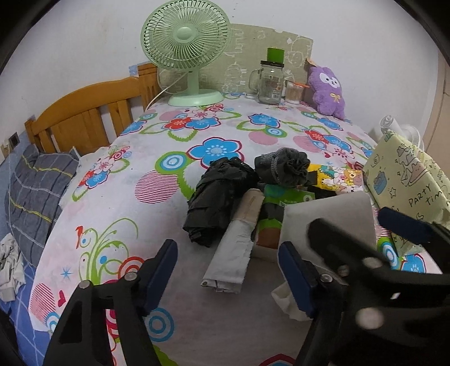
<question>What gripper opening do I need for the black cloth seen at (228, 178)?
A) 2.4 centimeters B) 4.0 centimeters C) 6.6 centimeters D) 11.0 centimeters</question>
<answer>B</answer>
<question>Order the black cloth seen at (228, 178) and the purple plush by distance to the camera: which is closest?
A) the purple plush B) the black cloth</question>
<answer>B</answer>
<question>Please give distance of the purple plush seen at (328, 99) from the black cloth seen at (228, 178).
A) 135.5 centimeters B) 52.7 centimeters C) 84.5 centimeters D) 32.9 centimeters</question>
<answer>B</answer>
